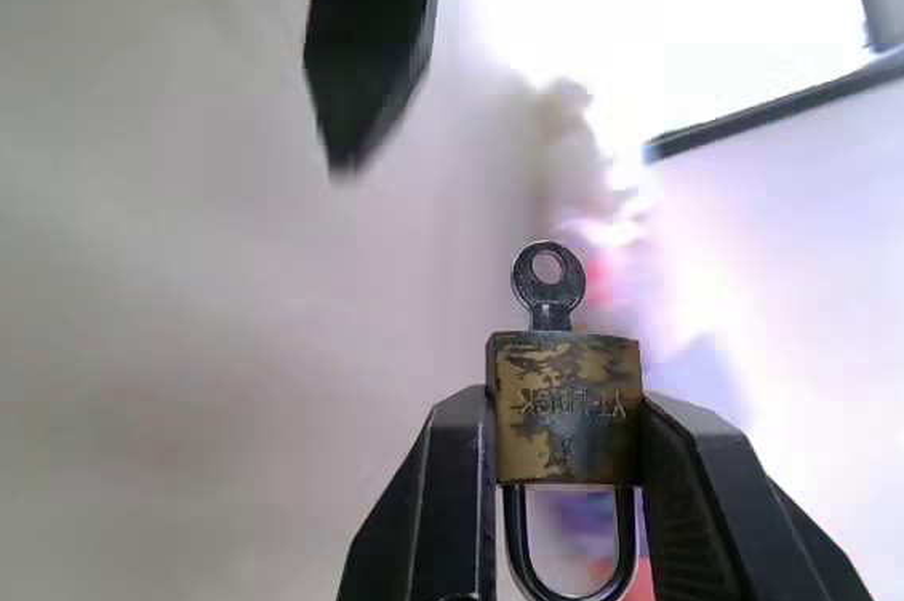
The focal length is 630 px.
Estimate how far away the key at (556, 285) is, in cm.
11.9
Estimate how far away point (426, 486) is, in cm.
7.0
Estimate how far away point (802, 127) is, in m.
0.867
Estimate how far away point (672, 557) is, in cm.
7.6
